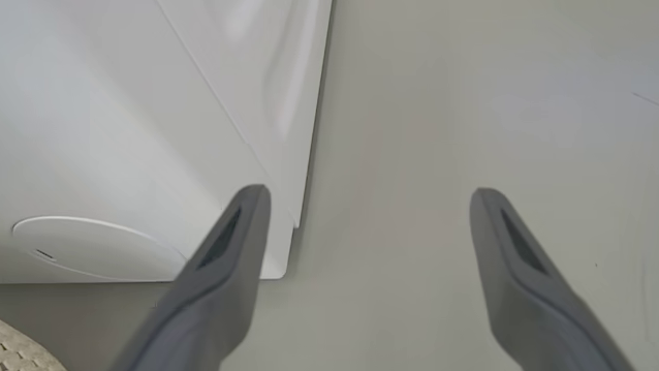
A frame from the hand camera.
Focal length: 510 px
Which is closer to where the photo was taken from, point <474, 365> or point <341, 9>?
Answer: Point <474, 365>.
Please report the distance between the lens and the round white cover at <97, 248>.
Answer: 32.9 cm.
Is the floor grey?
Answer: Yes, it is.
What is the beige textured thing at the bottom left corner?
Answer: Something woven, perhaps a basket
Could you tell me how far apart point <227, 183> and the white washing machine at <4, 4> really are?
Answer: 14.3 cm.
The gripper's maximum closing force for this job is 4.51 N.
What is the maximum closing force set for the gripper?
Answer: The maximum closing force is 4.51 N.
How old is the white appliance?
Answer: I can't tell its age from the photo.
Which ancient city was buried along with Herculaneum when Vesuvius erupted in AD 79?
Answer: Pompeii
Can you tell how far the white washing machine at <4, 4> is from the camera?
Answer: 15.8 cm.
